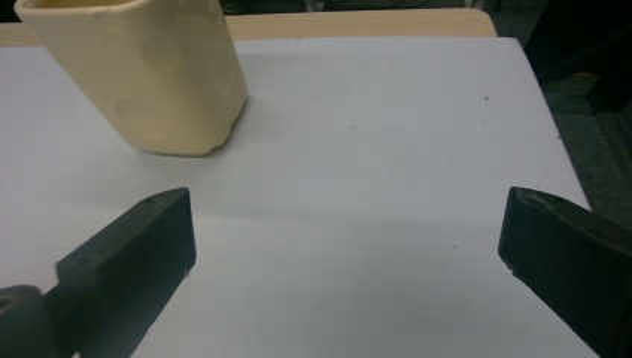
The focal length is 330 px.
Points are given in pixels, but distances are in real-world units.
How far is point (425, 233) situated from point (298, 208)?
0.251ft

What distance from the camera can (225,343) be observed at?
16.1cm

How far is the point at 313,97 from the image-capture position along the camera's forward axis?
266 millimetres

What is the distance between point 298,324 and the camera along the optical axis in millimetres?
163

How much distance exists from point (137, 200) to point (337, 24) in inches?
11.03

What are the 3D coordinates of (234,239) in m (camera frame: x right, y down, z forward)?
(-0.049, 0.037, 0.196)

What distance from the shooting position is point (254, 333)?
0.534 feet

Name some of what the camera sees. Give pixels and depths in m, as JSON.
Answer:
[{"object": "cup", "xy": [146, 75], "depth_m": 0.175}]

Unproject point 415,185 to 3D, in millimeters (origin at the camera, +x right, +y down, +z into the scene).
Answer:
(63, 5, 204)

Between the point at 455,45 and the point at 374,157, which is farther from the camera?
the point at 455,45

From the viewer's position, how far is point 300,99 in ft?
0.874

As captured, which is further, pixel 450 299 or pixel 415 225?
pixel 415 225

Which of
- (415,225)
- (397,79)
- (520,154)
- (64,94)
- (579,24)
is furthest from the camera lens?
(579,24)

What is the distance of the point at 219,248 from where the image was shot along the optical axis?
0.193 m

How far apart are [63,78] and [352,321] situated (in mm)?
382

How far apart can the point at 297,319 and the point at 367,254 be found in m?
0.051

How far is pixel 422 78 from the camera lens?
0.264m

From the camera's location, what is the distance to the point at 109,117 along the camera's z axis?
213mm
